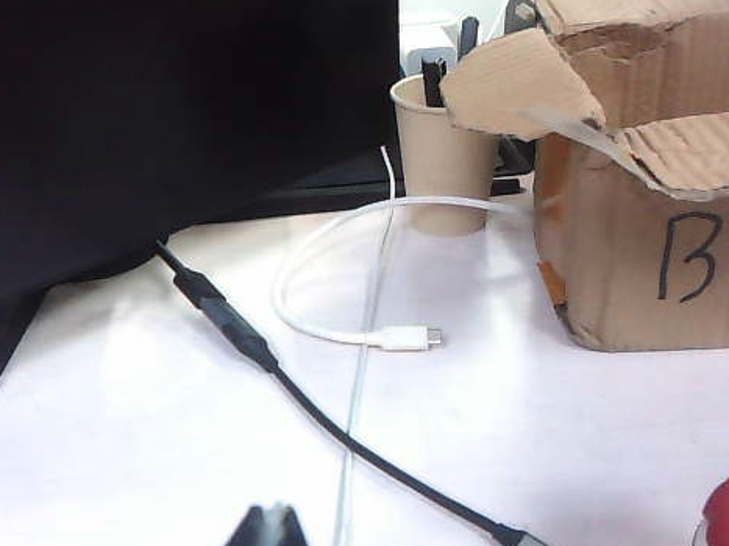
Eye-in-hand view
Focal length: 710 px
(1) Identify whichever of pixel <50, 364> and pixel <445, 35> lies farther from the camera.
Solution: pixel <445, 35>
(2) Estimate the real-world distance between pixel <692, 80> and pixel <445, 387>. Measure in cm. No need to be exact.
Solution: roughly 21 centimetres
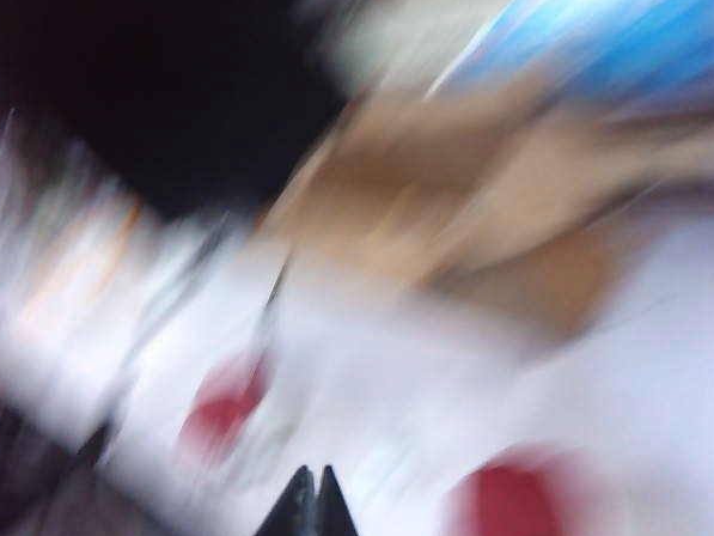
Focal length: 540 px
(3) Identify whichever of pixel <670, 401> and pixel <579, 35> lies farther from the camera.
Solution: pixel <579, 35>
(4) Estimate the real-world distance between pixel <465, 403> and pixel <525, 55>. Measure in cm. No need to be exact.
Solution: roughly 25 centimetres
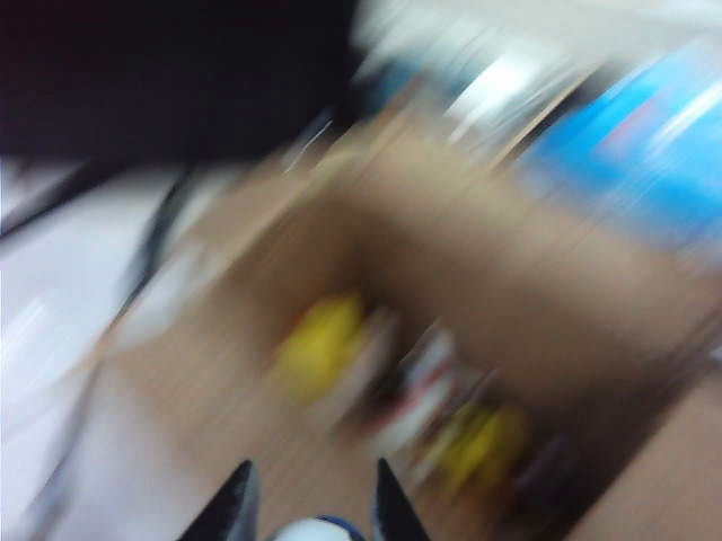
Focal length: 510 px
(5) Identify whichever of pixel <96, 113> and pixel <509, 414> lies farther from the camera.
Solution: pixel <96, 113>
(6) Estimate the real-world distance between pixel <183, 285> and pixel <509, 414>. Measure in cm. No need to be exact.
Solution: roughly 28 centimetres
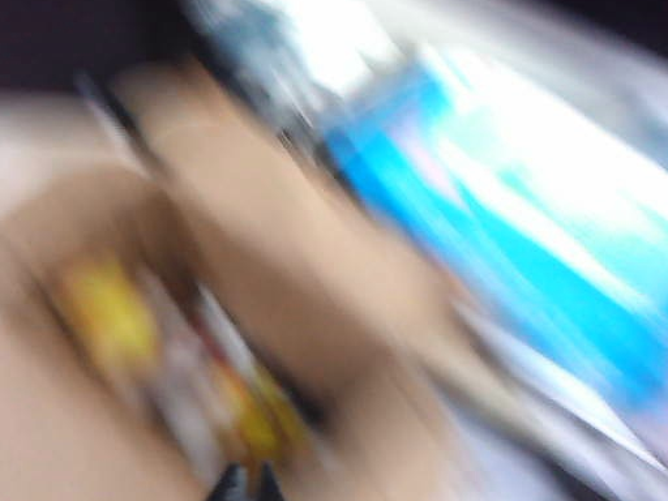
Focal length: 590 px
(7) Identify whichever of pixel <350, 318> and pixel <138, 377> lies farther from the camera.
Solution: pixel <138, 377>
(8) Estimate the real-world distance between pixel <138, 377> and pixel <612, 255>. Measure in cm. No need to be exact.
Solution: roughly 26 centimetres
